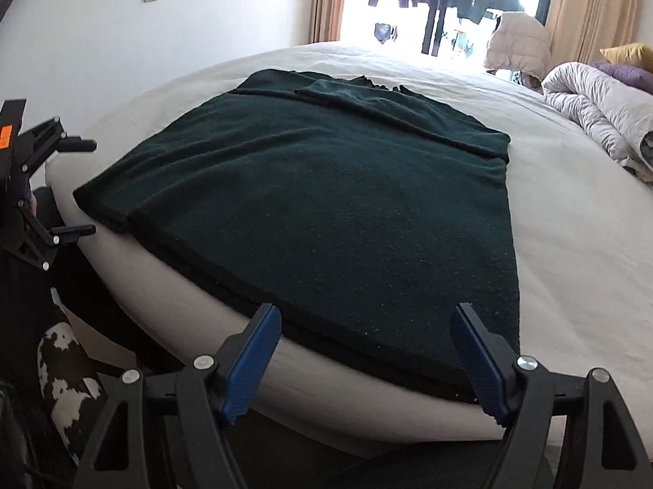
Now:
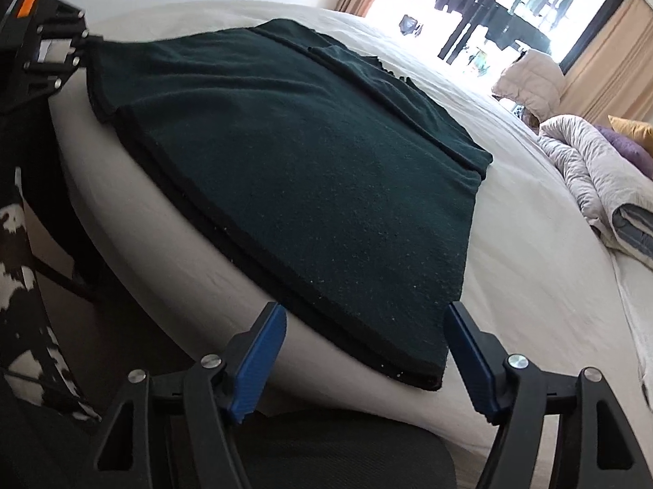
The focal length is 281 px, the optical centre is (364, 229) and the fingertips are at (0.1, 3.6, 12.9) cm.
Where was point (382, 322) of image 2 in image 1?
[448, 351]
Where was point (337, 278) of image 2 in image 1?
[391, 322]
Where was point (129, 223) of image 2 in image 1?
[176, 322]
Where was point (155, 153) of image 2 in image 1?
[178, 249]
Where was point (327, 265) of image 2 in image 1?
[377, 311]
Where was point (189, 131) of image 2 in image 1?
[204, 216]
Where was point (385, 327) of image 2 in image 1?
[452, 355]
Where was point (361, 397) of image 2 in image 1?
[441, 430]
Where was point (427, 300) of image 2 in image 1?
[486, 314]
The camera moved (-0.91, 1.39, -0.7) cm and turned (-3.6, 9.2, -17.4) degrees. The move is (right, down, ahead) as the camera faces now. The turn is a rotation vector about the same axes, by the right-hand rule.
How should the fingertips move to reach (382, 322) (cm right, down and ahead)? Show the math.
In image 1: (448, 351)
Lens distortion: too large to triangulate
Estimated depth ≈ 17.1 cm
Right of the camera ≈ 1.2 cm
Down from the camera ≈ 5.9 cm
From the fingertips = (right, down, depth) − fingertips = (1.2, 5.9, 17.1) − (0.1, 3.6, 12.9) = (1.1, 2.3, 4.2) cm
Between the fingers? no
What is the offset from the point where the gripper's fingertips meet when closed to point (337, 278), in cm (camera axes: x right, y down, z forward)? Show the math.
In image 1: (391, 322)
Lens distortion: too large to triangulate
Estimated depth ≈ 17.6 cm
Right of the camera = (x − centre x) × depth / focal length = (337 − 364) × 17.6 / 281 = -1.7 cm
Down from the camera = (y − centre y) × depth / focal length = (278 − 229) × 17.6 / 281 = 3.1 cm
From the fingertips = (right, down, depth) − fingertips = (-1.7, 3.1, 17.6) − (0.1, 3.6, 12.9) = (-1.8, -0.5, 4.7) cm
Between the fingers? no
